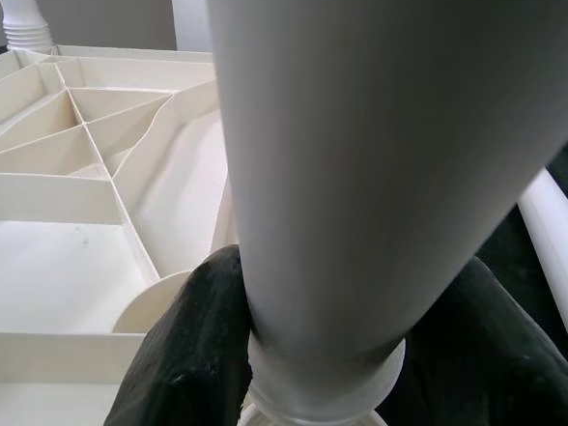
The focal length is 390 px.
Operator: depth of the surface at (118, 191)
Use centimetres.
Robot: 28.1cm
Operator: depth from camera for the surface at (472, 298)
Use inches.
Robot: 2.5in
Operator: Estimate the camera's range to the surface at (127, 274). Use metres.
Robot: 0.230m
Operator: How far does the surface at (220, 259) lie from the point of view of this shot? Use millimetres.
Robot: 73mm
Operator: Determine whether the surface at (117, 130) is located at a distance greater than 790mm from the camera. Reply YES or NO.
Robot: NO
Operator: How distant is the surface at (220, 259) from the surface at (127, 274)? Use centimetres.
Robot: 17.8cm
